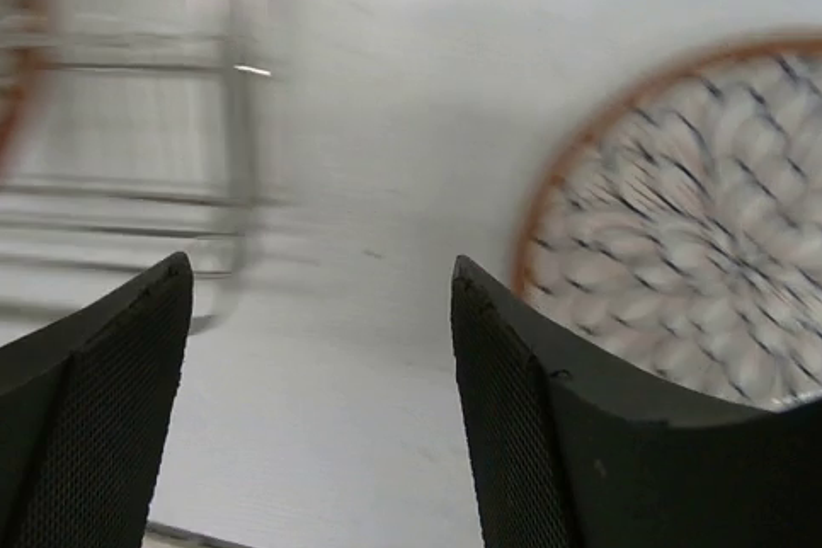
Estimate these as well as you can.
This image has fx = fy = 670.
* **the petal-patterned round plate at (708, 228) depth value:** 28.7 cm.
* **the petal-patterned round plate at (708, 228) horizontal offset from tool tip:** 16.2 cm right.
* **TCP lateral offset to the dish rack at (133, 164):** 10.6 cm left.
* **axial distance tip to the dish rack:** 15.0 cm.
